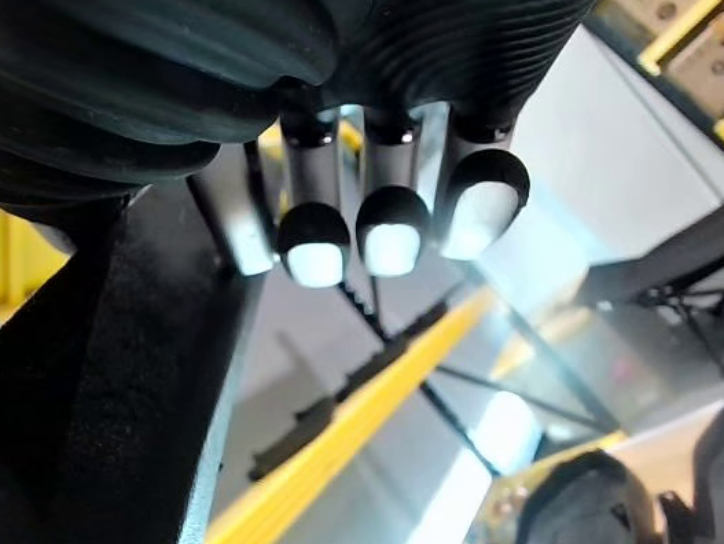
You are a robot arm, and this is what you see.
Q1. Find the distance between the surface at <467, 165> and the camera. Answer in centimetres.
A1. ~10.4 centimetres

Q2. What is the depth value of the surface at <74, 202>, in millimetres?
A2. ~76 millimetres

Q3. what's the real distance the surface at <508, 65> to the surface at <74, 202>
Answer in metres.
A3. ~0.087 metres

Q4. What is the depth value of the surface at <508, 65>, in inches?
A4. ~3.2 inches

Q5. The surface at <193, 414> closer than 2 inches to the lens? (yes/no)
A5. No

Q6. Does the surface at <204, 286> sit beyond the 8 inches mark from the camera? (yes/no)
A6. No

